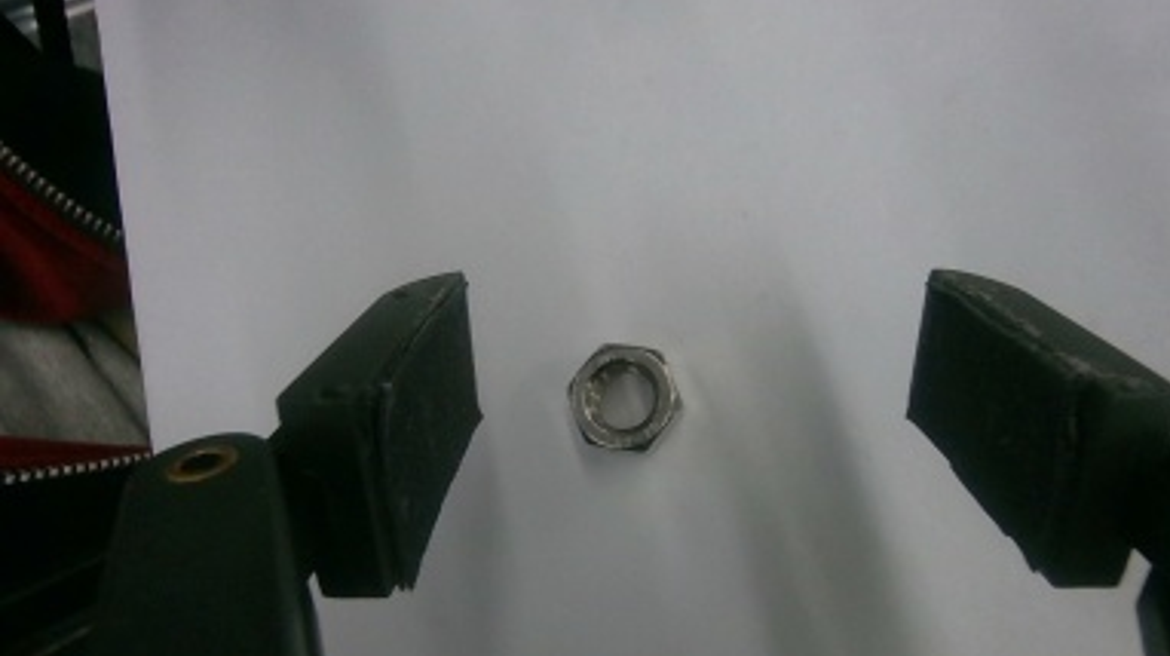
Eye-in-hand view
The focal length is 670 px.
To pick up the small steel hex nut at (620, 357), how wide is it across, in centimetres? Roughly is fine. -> 2 cm
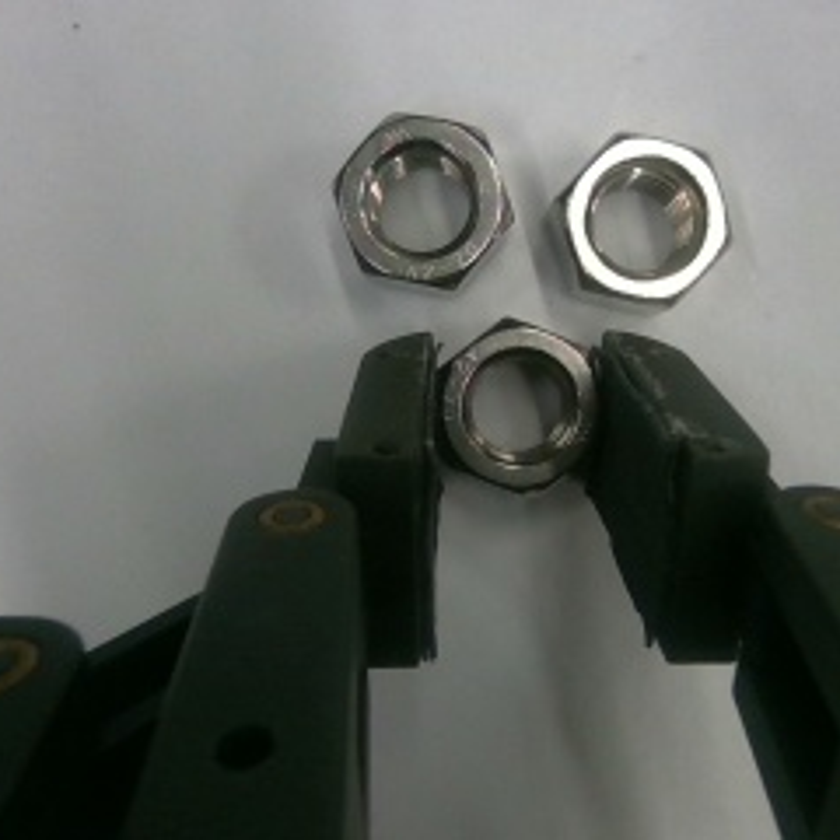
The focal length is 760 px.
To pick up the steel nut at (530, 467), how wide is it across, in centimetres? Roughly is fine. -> 2 cm
